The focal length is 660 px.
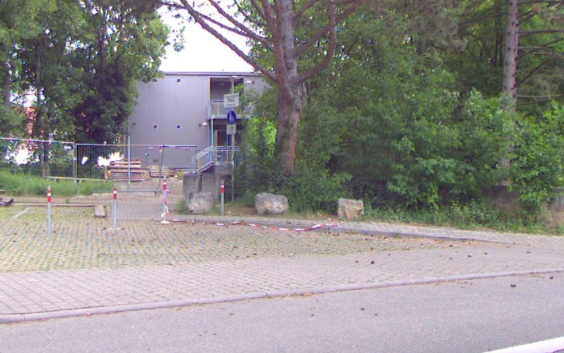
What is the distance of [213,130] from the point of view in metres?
48.9

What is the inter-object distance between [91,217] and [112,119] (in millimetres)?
26011

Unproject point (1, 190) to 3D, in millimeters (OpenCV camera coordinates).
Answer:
(-9983, 497, 22399)

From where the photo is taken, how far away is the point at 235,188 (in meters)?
21.0

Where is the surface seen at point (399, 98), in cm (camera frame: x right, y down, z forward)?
(312, -207, 1901)

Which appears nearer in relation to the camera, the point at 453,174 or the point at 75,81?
the point at 453,174

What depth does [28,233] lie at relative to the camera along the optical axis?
12.0 m

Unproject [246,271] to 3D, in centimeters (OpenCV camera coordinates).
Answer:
(-51, 128, 934)

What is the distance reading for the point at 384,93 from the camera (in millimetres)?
19504

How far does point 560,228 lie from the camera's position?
54.5 ft

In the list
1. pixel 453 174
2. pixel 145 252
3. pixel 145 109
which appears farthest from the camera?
pixel 145 109

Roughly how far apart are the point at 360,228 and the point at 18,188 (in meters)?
13.3

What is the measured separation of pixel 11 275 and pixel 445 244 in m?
8.74

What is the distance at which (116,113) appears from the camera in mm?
40206

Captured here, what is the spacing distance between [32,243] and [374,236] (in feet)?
22.7

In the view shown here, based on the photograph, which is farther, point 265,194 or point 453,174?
point 453,174

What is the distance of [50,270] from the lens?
8.57 meters

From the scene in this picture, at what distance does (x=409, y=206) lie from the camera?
1881 centimetres

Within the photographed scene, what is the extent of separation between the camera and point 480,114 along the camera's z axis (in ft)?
60.2

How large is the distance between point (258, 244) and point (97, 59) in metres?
29.1

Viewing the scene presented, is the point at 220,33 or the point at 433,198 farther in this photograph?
the point at 433,198

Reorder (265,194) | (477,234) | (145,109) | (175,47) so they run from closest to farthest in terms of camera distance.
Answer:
(477,234) < (265,194) < (175,47) < (145,109)

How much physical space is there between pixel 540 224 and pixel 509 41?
40.4 ft
